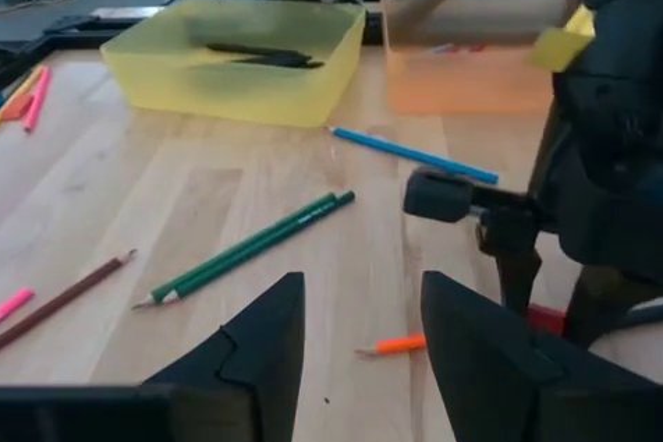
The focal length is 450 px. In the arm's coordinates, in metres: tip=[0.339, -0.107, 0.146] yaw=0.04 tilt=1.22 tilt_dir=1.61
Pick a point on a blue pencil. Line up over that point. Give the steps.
Blue pencil: at (411, 154)
Going straight down, the gripper lands: below the image
Error right in the image: about 0.068 m
Error up in the image: about 0.279 m
Image right, in the arm's axes = (cos(yaw), sin(yaw)) = (cos(0.04), sin(0.04)) = (0.999, 0.040)
Image up, in the arm's axes = (-sin(yaw), cos(yaw)) = (-0.040, 0.999)
Move = error right * image right + error up * image up = 0.068 * (0.999, 0.040) + 0.279 * (-0.040, 0.999) = (0.057, 0.281) m
Goal = tip + move = (0.339, -0.107) + (0.057, 0.281) = (0.396, 0.174) m
Length of the move = sqrt(0.057^2 + 0.281^2) = 0.287 m
Lined up before moving (within 0.02 m)? 0.287 >= 0.02, so no
